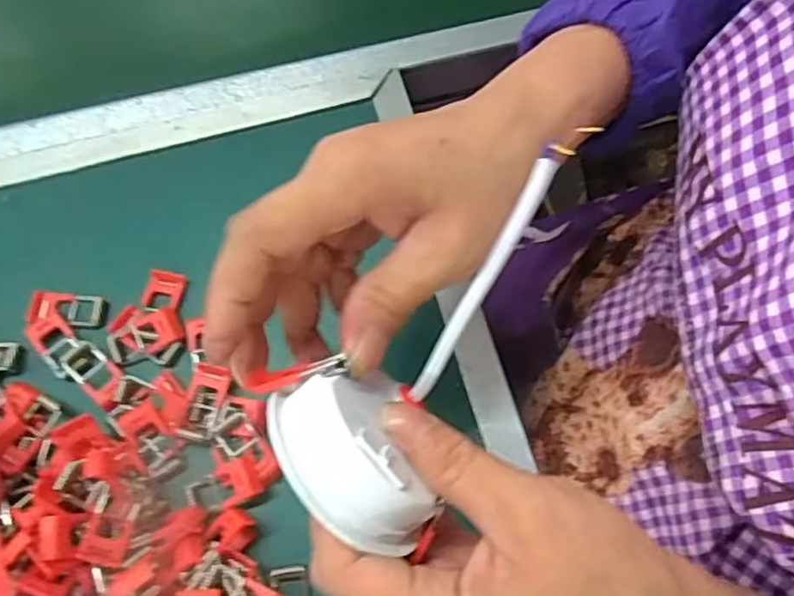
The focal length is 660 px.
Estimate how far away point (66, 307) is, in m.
0.34
